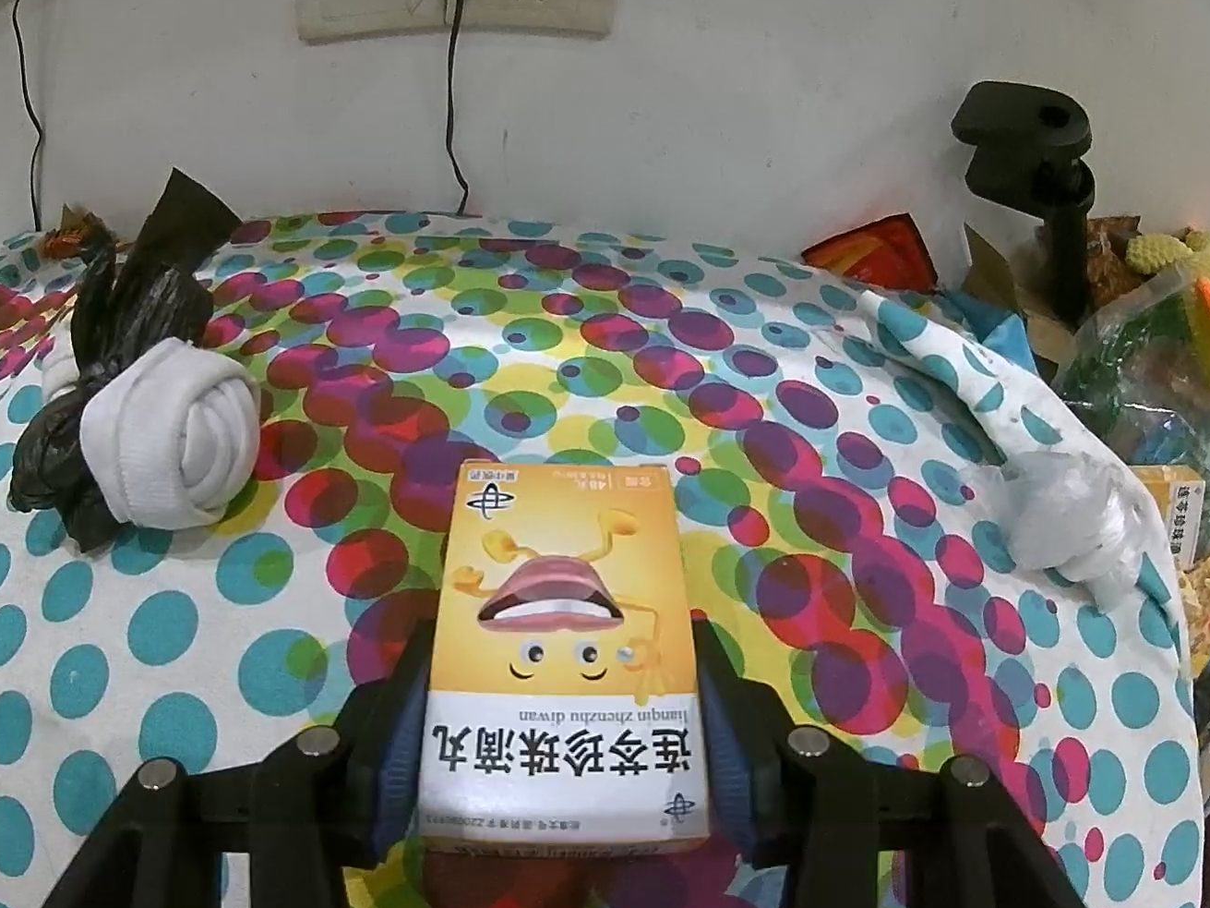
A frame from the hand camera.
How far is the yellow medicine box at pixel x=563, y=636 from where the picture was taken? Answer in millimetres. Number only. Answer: 105
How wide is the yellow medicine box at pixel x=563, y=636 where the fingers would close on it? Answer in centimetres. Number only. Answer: 5.0
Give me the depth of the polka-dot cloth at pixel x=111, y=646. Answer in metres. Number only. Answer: 0.120
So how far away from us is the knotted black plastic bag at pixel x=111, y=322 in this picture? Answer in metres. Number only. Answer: 0.138
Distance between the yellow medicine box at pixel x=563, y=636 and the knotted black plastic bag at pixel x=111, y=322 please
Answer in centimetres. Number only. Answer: 17.3
